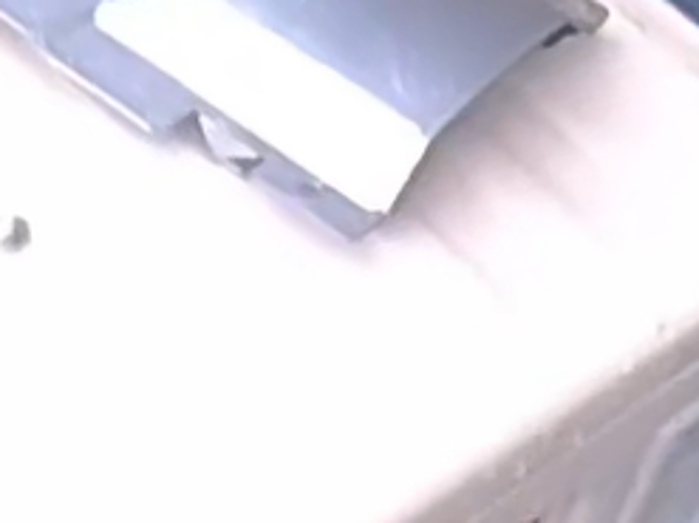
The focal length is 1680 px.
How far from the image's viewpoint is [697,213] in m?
0.402

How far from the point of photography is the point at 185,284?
366mm

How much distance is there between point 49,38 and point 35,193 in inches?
1.64

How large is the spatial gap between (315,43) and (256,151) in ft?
0.098

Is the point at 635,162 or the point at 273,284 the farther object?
the point at 635,162

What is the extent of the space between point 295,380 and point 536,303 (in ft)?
0.197

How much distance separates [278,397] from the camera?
35.3 centimetres

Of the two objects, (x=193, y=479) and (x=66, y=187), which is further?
(x=66, y=187)

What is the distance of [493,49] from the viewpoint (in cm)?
39.5

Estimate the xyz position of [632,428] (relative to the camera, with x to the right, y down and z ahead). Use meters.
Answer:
(0.065, 0.038, 0.398)

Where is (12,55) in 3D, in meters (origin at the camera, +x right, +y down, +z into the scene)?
(-0.080, -0.049, 0.394)

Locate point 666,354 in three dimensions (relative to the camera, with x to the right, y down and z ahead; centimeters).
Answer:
(7.1, 2.1, 38.5)

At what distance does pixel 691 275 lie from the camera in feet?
1.283

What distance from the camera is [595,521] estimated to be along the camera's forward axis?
43.3 centimetres

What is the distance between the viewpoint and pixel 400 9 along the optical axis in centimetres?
39.9

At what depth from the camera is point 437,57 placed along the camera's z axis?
0.390m

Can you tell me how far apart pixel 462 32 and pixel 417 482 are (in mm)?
110

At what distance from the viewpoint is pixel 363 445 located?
1.144 ft

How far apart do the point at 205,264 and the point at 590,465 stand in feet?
0.347

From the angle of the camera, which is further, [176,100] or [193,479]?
[176,100]

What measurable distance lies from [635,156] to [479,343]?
73mm
